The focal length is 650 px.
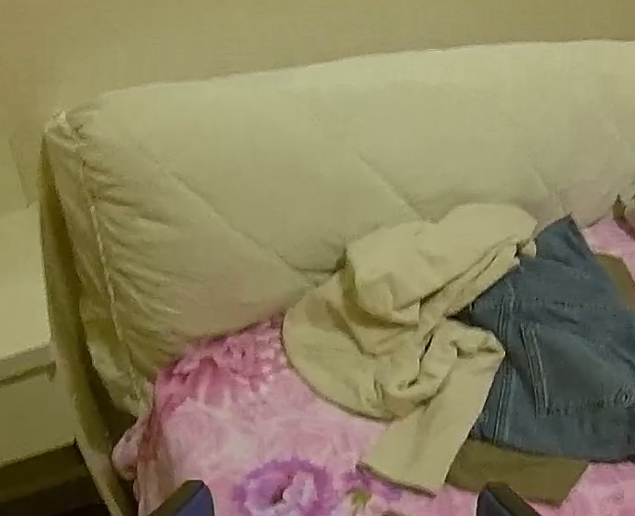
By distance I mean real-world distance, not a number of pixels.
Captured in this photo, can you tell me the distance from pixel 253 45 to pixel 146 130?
187 millimetres

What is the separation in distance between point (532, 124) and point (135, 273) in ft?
1.83

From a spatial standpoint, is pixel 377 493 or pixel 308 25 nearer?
pixel 377 493

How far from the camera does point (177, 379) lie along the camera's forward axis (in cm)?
70.3

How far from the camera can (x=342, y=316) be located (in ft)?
2.36

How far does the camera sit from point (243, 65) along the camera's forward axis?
78.3 centimetres

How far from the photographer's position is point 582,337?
2.138ft

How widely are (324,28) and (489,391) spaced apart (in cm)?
48.5

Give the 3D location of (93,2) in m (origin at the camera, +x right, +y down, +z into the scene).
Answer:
(-0.251, -0.294, 0.673)

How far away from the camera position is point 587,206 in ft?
3.11

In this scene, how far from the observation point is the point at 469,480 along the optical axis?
0.57 meters

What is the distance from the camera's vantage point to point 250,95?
2.405 ft

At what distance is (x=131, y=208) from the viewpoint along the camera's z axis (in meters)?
0.68

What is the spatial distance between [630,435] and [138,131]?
0.59 metres

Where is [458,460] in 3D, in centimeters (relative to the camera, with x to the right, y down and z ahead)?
(13.3, 18.9, 59.0)

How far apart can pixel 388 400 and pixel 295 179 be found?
276 mm

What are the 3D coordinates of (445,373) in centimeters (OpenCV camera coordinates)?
(12.7, 11.4, 64.1)

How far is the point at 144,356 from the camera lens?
2.411 feet

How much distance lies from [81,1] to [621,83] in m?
0.77
